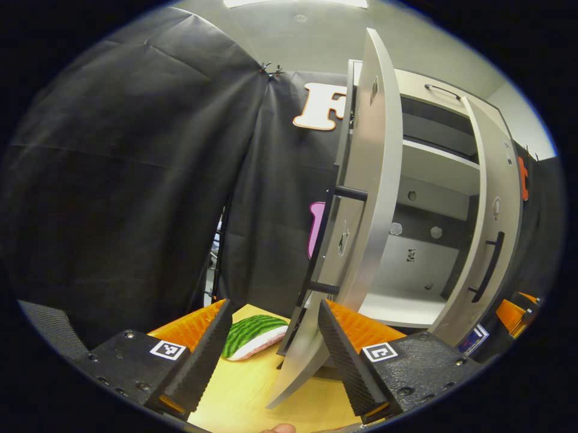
the spot at pixel x=251, y=201 observed depth - 69.3 centimeters
distance to the spot at pixel x=291, y=228 minus distance to the spot at pixel x=422, y=309 - 30.5 centimeters
est. distance the spot at pixel x=422, y=309 to the spot at pixel x=165, y=214 - 76.5 centimeters
the spot at pixel x=235, y=220 minus the spot at pixel x=165, y=214 depth - 25.8 centimeters
measured depth of the spot at pixel x=346, y=157 - 34.3 centimeters
the spot at pixel x=188, y=212 depth from viewpoint - 50.0 centimeters
